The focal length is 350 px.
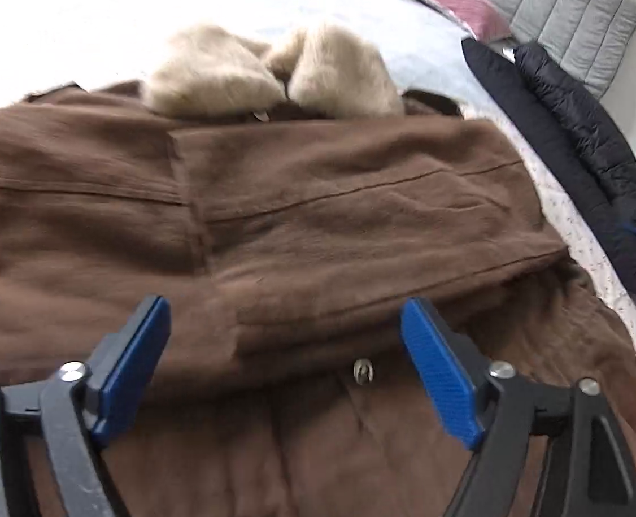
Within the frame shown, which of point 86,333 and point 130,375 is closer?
point 130,375

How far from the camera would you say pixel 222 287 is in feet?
0.578

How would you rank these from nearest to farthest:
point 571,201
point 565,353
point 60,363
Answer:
point 60,363, point 565,353, point 571,201

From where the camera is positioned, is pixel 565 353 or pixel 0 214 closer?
pixel 0 214

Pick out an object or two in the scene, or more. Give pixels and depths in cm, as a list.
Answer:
- fur collar (270, 75): 28.1 cm
- brown coat (299, 216): 21.3 cm

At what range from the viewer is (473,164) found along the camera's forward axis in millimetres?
313

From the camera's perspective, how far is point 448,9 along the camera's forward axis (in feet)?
3.106

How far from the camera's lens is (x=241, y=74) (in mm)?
258

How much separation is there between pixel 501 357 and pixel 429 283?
8.7 centimetres

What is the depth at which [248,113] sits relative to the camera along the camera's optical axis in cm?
27.0

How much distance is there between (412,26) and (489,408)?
944 millimetres

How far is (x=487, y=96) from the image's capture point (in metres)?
0.577

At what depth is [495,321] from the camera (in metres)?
0.232

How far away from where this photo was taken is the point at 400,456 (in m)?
0.161

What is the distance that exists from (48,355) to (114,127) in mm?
162

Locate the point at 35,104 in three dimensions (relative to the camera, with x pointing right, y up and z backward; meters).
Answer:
(-0.214, 0.111, -0.179)

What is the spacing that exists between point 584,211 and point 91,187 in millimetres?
611

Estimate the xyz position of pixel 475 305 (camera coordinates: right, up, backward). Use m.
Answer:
(0.105, -0.034, -0.216)
